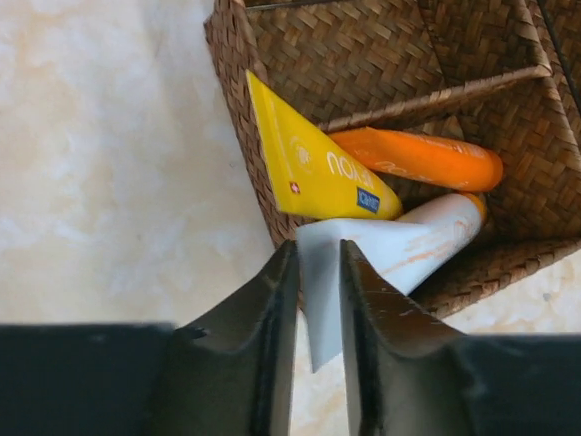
Would the right arm have the shorter reach to the wicker basket at (450,46), if arms stood at the photo's left and right edges? Answer in JSON.
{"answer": "yes"}
Which half of the picture (left or right) would you mask so that the part of the wicker basket at (450,46) disappears? Answer in JSON.
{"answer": "right"}
